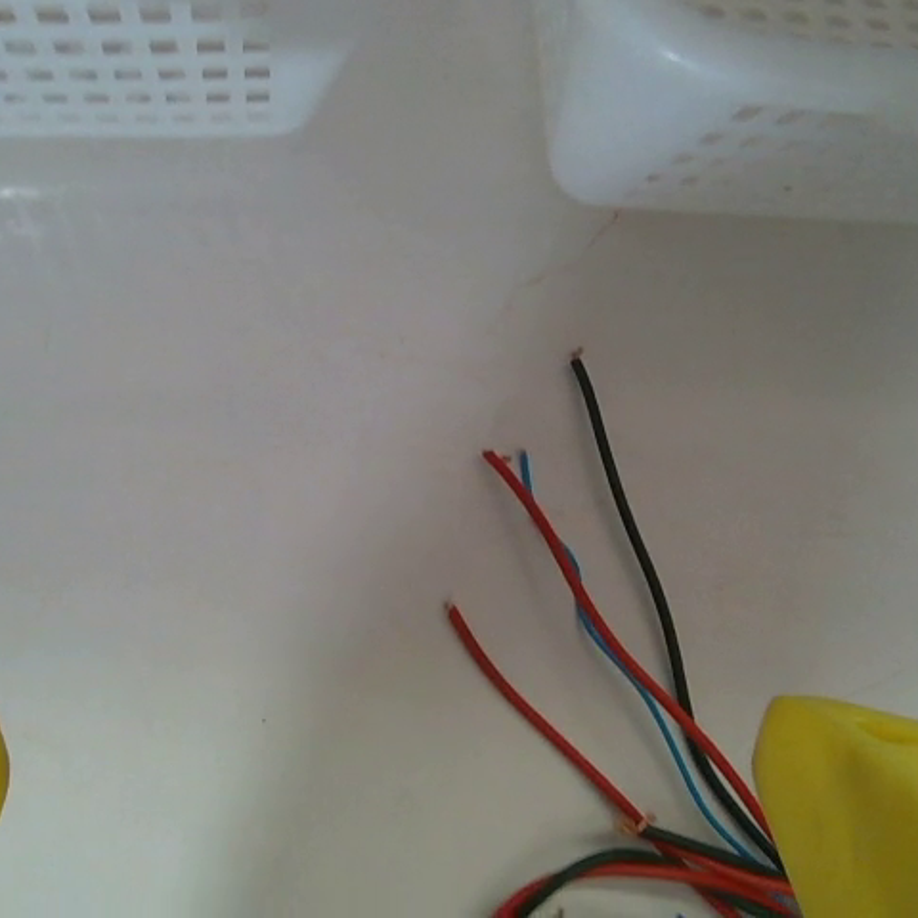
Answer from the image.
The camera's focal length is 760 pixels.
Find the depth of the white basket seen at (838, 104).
13.7 centimeters
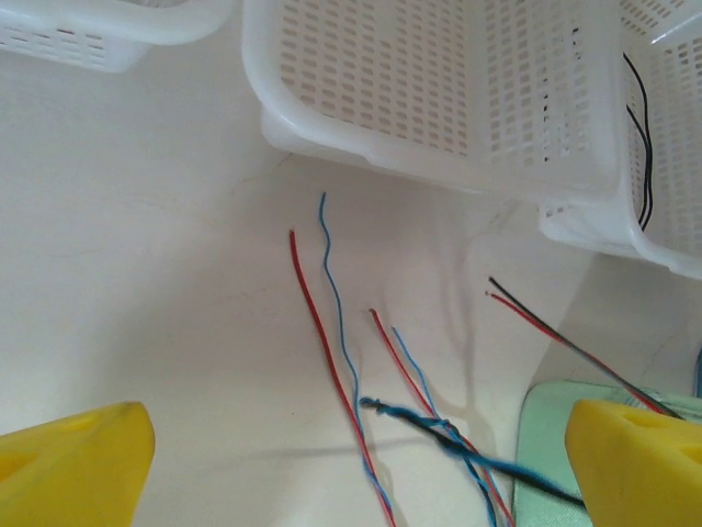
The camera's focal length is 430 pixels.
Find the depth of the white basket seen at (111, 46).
20.0 centimeters
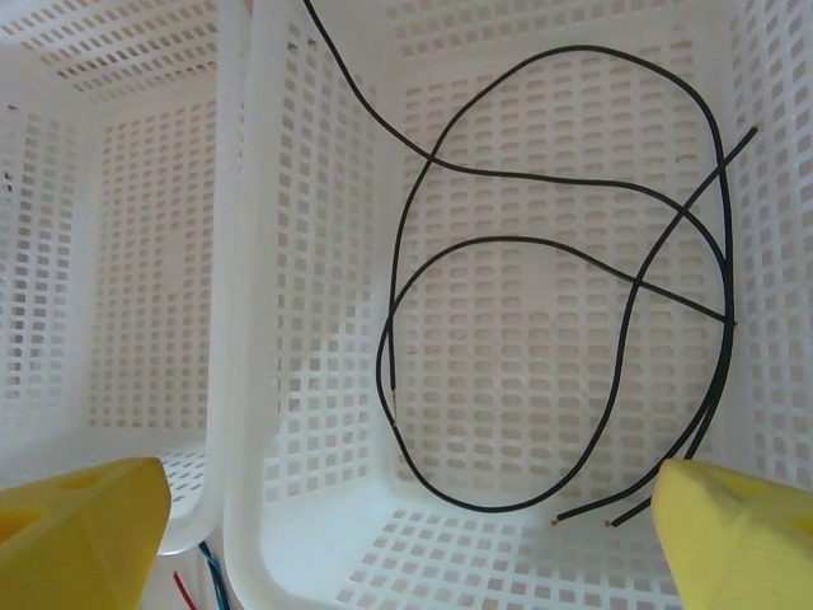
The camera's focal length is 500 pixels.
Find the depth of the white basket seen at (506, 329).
29.1 centimeters
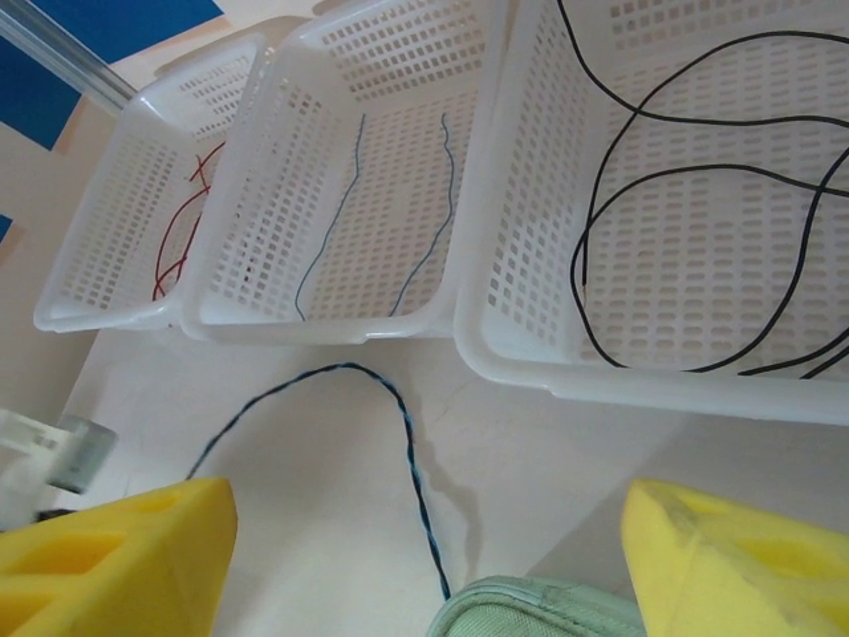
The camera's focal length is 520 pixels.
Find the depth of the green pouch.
24.5 centimeters
